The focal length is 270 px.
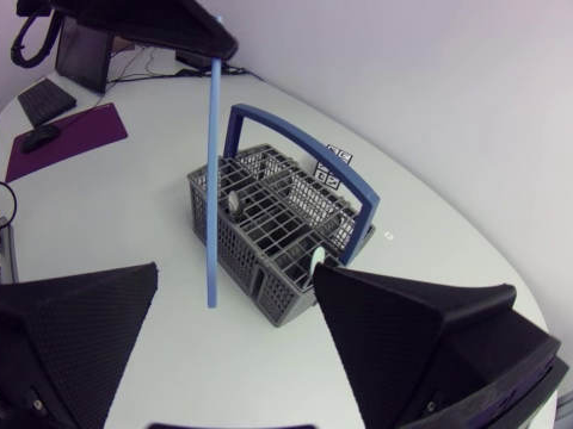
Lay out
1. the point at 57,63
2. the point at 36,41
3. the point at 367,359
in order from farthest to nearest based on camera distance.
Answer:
the point at 36,41 > the point at 57,63 > the point at 367,359

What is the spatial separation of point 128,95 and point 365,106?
2.450ft

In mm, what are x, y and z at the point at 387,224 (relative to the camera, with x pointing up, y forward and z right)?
(-22, 531, 208)

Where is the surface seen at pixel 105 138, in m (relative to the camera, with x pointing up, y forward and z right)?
(0.187, 0.541, -0.439)

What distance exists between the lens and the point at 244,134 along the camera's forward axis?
652 millimetres

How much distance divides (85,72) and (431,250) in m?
1.203

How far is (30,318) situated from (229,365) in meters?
0.319

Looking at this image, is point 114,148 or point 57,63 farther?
point 57,63

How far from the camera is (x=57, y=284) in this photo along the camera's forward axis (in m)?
0.049

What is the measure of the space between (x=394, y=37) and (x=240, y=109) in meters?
0.521

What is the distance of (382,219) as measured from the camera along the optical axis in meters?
0.538

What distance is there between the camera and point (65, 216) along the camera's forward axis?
37.5cm

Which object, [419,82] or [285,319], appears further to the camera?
[419,82]

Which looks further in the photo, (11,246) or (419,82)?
(419,82)

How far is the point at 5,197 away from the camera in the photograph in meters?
0.352

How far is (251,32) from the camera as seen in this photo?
33.85 inches

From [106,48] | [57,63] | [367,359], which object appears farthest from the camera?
[57,63]

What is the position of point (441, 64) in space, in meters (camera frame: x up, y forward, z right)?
(0.341, 0.500, 0.388)

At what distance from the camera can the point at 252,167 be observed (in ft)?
1.296

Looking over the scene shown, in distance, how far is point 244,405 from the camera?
268mm

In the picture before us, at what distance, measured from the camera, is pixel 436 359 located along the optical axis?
0.143 feet

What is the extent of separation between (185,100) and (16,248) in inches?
24.74

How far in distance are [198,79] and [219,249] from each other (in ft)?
2.491
